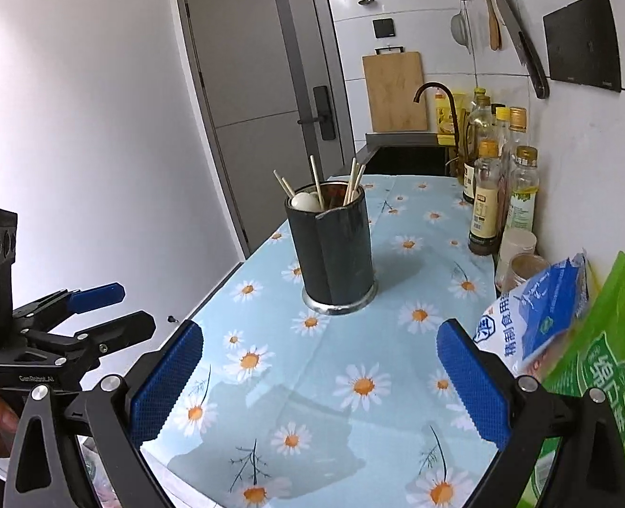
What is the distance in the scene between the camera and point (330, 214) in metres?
0.341

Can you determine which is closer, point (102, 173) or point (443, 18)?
point (443, 18)

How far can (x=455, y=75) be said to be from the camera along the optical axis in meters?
0.955

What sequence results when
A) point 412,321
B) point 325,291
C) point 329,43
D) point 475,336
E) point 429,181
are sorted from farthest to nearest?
1. point 329,43
2. point 429,181
3. point 325,291
4. point 412,321
5. point 475,336

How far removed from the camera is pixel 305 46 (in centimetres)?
114.6

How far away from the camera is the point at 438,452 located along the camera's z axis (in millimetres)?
219

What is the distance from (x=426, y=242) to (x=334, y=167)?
3.436 ft

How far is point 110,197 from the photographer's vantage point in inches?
47.07

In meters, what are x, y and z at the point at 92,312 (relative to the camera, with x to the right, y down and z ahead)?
(-1.108, 0.309, 1.138)

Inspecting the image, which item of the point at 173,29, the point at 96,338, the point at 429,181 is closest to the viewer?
the point at 96,338

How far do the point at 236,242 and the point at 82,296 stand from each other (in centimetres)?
193.7

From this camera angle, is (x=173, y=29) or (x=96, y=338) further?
(x=173, y=29)

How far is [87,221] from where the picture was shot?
1.096m

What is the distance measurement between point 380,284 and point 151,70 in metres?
1.681

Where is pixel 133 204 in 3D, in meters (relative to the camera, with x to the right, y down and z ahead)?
(-0.961, -0.258, 1.330)

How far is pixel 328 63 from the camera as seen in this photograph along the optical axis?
1157 mm

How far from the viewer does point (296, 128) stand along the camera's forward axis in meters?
1.438

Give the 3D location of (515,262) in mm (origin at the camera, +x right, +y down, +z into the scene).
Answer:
(259, 14, 307)

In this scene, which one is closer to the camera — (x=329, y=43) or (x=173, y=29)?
(x=329, y=43)

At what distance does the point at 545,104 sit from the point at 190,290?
193.1cm

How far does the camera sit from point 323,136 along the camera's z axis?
1396 millimetres

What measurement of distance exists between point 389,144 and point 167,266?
4.559 feet

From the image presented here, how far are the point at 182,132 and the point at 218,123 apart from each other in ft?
0.763
